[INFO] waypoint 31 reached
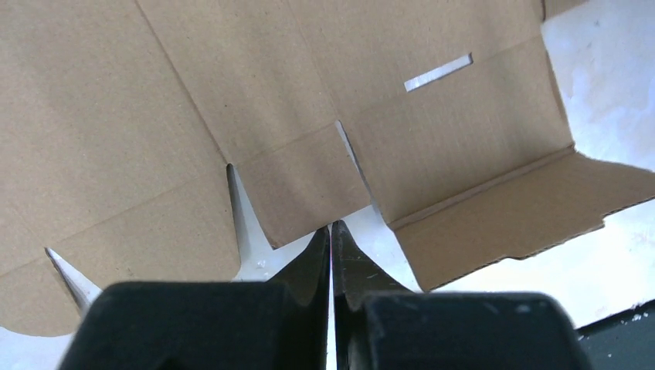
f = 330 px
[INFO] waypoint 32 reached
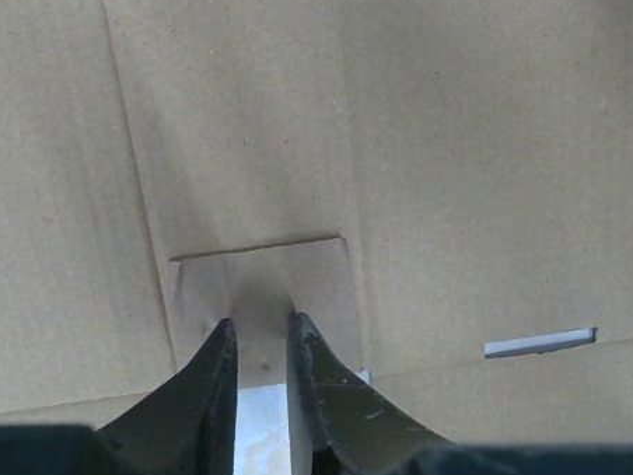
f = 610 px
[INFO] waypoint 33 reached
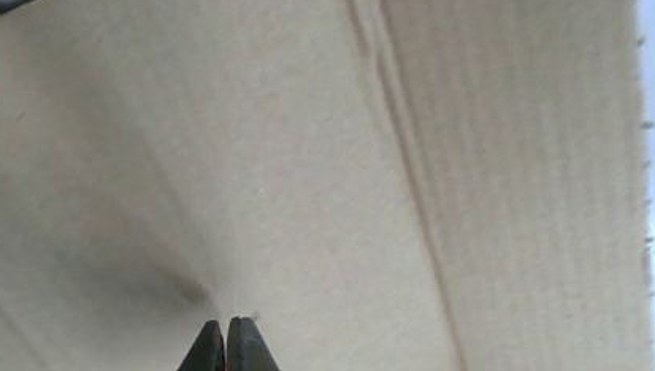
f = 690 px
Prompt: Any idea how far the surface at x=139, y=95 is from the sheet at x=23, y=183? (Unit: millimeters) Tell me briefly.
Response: My estimate is 28mm.

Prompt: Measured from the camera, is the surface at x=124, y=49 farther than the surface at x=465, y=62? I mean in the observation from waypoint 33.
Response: No

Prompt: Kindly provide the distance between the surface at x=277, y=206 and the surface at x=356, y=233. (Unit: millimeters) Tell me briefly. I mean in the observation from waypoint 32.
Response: My estimate is 20mm.

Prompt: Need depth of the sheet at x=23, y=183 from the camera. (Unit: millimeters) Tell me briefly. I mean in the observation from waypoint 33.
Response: 125mm from the camera.

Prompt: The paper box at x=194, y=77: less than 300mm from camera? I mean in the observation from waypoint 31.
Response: Yes

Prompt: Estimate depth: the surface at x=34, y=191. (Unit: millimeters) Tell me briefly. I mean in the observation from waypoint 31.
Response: About 139mm from the camera.

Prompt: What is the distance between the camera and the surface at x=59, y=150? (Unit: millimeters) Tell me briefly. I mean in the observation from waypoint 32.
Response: I'd estimate 136mm.

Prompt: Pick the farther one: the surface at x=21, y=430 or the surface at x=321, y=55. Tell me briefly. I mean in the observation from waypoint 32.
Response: The surface at x=321, y=55 is the farther one.

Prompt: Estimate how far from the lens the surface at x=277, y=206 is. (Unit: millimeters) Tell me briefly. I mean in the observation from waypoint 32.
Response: Roughly 146mm from the viewpoint.

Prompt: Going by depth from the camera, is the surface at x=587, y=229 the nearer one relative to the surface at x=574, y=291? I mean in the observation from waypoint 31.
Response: Yes

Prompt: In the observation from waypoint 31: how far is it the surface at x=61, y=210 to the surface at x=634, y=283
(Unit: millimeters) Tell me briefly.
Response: Approximately 289mm.

